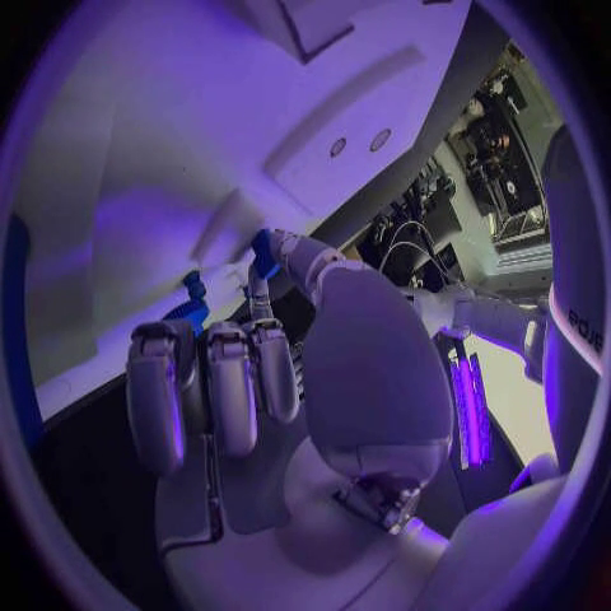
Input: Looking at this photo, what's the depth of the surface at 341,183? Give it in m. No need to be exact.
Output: Somewhere near 0.14 m.
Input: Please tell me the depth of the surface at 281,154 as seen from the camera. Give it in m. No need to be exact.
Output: About 0.08 m.
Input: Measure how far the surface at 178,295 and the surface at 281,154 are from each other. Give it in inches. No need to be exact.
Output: That's roughly 5 in.
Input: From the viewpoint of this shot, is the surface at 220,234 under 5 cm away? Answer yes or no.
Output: No
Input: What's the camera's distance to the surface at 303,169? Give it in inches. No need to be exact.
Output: Close to 4 in.
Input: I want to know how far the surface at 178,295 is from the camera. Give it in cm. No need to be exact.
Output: The surface at 178,295 sits about 12 cm away.
